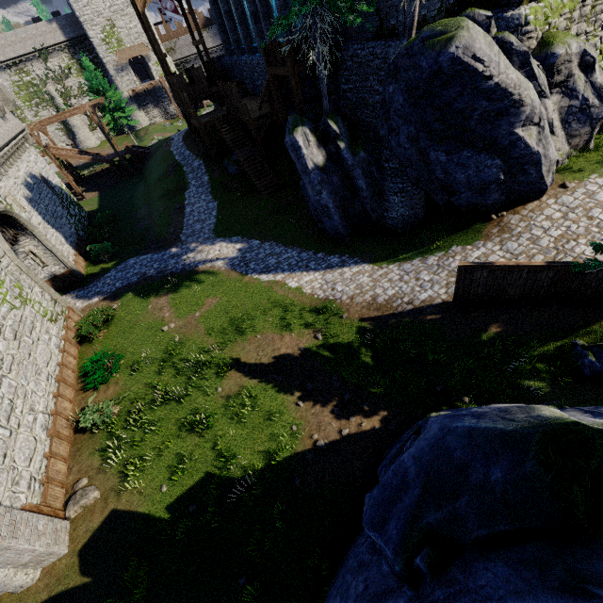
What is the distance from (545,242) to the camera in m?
11.4

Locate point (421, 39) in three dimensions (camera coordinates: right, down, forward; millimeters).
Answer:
(3938, -8601, 9883)

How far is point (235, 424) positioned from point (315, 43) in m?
16.8

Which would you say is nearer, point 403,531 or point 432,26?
point 403,531

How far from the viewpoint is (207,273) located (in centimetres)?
1908

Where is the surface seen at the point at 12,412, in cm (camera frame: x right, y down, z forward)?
(-1070, 410, 1117)

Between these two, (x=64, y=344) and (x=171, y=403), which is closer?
(x=171, y=403)

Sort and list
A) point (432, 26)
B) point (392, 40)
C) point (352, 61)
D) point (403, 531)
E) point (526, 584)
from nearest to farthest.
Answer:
point (526, 584)
point (403, 531)
point (432, 26)
point (392, 40)
point (352, 61)

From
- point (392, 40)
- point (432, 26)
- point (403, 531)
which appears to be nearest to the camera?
point (403, 531)

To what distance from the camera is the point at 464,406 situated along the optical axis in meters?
10.0

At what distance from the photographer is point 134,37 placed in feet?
159

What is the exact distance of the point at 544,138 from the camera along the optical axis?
10711 mm

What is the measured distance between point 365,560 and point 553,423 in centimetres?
511

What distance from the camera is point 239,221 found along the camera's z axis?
73.9ft

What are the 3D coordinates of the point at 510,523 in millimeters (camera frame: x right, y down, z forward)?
(2754, 2928, 3979)

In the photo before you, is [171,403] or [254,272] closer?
[171,403]

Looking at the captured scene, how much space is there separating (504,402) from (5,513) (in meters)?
15.4

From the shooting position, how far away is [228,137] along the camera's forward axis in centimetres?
2570

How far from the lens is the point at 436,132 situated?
455 inches

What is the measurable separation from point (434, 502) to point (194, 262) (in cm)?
1900

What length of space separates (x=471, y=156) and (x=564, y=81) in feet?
15.9

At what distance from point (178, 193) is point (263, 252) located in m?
13.5

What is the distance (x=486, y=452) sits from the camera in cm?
467
